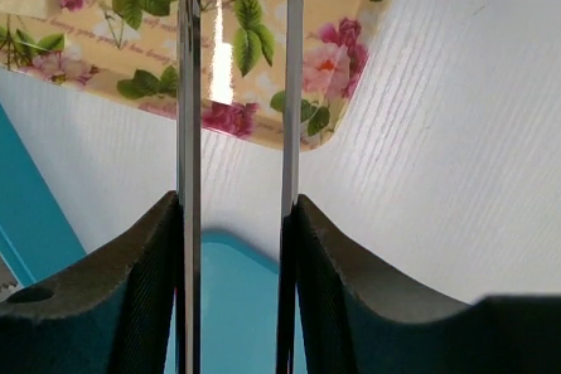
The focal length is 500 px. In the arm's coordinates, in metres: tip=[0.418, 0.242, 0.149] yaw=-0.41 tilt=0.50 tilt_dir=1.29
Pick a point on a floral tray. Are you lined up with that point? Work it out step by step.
Floral tray: pixel (110, 45)
Going straight down, the gripper lands at: (256, 90)
Error right in the picture ≈ -0.078 m
Error up in the picture ≈ 0.023 m
Picture right, in the arm's axes = (cos(yaw), sin(yaw)) = (cos(-0.41), sin(-0.41)) = (0.917, -0.399)
Picture up, in the arm's axes = (-sin(yaw), cos(yaw)) = (0.399, 0.917)
Move = error right × picture right + error up × picture up = -0.078 × (0.917, -0.399) + 0.023 × (0.399, 0.917) = (-0.062, 0.052) m
Goal = tip + move = (0.418, 0.242) + (-0.062, 0.052) = (0.356, 0.294) m
Distance to move = √((-0.062)² + 0.052²) = 0.081 m
Lined up (within 0.02 m)? 0.081 ≥ 0.02, so no
